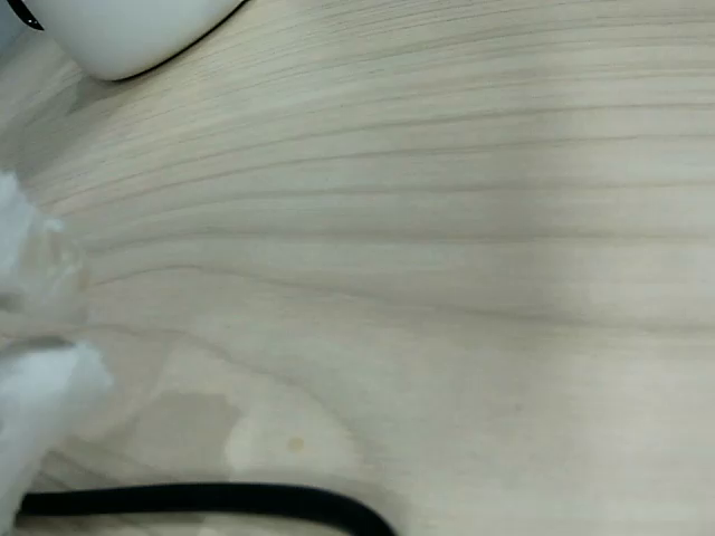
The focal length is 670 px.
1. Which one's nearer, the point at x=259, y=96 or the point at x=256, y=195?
the point at x=256, y=195
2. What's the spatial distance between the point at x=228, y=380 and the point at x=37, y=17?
roughly 6.2 inches
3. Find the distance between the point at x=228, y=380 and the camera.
roughly 3.9 inches
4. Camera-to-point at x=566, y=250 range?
roughly 3.4 inches
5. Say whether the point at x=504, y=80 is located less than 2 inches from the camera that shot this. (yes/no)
no
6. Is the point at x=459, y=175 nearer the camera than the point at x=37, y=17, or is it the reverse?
the point at x=459, y=175
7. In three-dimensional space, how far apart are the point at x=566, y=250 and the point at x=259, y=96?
roughly 3.6 inches
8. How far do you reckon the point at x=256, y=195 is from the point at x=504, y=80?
roughly 2.0 inches
